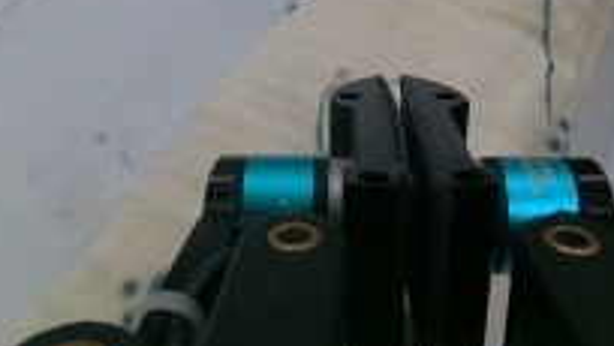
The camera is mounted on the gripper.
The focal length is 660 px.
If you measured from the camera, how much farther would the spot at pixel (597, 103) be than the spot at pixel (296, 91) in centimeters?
2.4 centimetres
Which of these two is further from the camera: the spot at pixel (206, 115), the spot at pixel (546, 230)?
the spot at pixel (206, 115)
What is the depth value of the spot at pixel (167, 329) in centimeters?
6.6 centimetres
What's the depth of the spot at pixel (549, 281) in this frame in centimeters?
6.6 centimetres
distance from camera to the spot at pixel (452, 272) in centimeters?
8.2 centimetres
